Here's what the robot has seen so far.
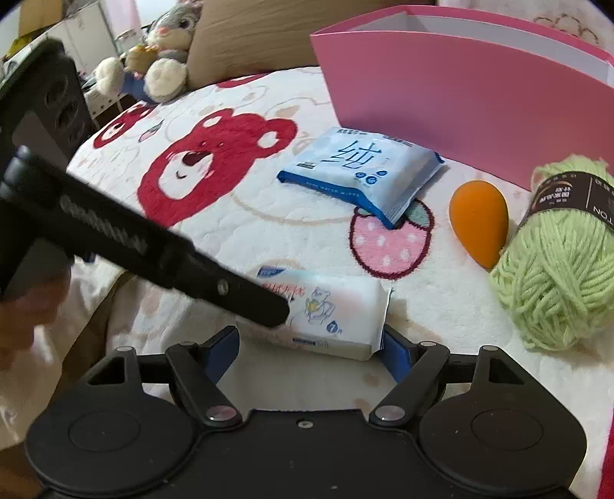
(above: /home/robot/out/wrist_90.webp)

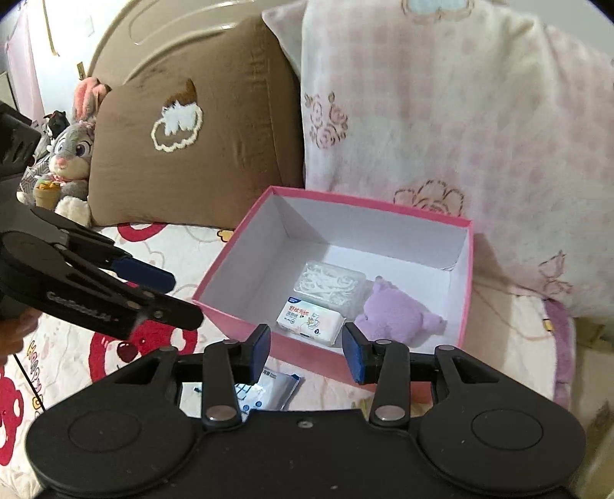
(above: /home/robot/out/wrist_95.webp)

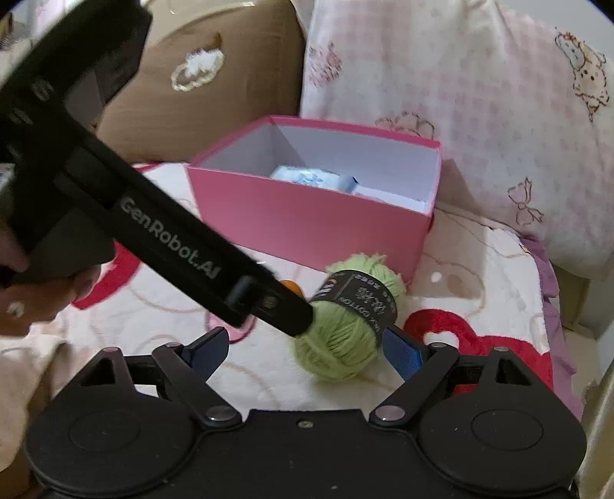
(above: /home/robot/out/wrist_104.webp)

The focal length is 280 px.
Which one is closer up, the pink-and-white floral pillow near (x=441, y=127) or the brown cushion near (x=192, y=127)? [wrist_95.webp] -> pink-and-white floral pillow
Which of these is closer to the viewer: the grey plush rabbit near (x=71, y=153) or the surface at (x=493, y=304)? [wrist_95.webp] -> surface at (x=493, y=304)
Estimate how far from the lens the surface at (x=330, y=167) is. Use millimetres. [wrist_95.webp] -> 362
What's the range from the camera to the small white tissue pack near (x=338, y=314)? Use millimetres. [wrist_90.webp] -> 139
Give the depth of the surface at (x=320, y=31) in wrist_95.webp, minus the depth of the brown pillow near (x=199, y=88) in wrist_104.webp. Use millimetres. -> -198
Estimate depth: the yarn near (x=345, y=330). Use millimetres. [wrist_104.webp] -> 195
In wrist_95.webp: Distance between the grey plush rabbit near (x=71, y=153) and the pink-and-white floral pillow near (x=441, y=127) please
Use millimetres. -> 873
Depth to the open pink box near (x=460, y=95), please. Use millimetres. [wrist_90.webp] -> 151
